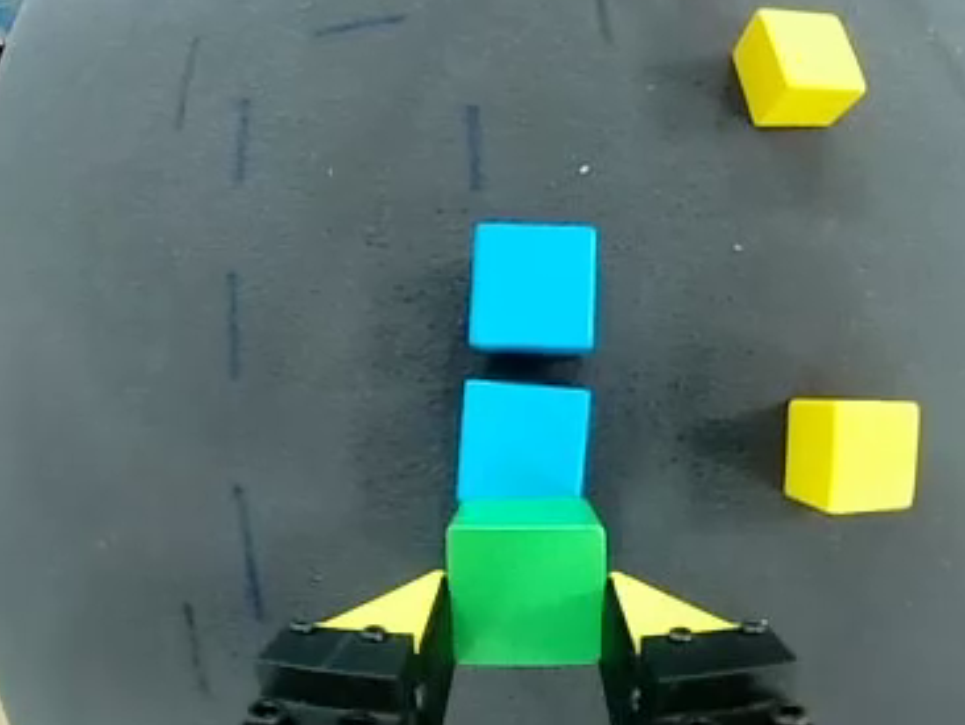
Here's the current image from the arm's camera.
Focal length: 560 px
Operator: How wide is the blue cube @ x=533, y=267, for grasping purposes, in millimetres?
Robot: about 29 mm
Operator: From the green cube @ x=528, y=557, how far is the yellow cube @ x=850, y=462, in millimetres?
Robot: about 89 mm
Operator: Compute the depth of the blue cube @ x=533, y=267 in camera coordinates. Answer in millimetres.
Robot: about 131 mm
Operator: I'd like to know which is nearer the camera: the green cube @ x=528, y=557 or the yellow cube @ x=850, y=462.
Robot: the green cube
